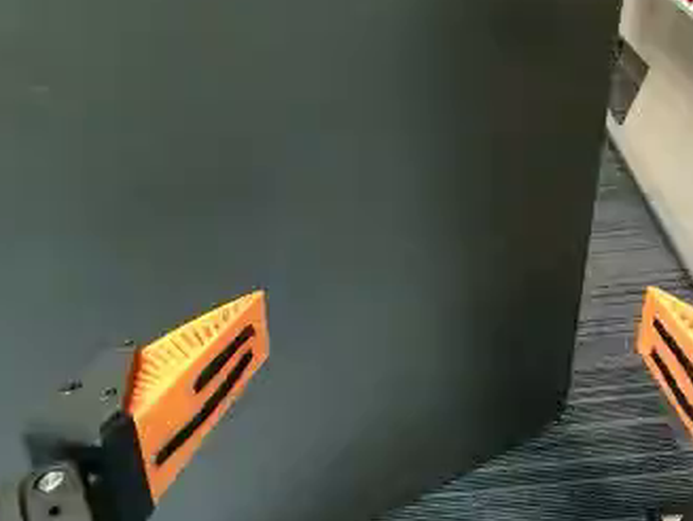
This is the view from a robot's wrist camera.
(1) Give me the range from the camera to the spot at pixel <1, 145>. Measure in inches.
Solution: 15.2 in
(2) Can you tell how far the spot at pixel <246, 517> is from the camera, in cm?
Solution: 82.1 cm
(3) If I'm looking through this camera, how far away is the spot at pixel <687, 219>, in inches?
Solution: 47.3 in
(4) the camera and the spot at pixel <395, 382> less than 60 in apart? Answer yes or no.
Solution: Yes
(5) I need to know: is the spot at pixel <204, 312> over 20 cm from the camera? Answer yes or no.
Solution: Yes
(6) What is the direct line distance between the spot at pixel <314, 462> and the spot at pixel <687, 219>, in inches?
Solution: 43.2 in
